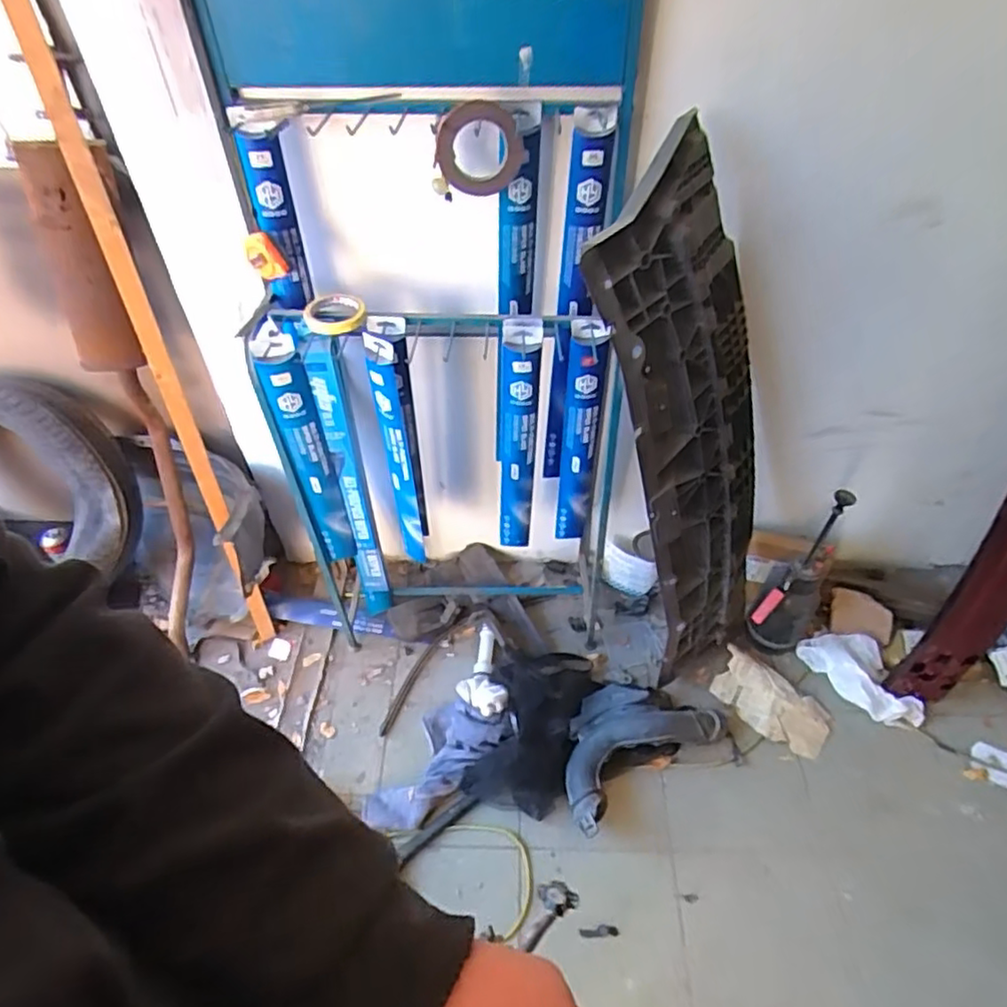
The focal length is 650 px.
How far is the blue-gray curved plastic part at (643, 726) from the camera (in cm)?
140.0
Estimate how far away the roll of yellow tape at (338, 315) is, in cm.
105.3
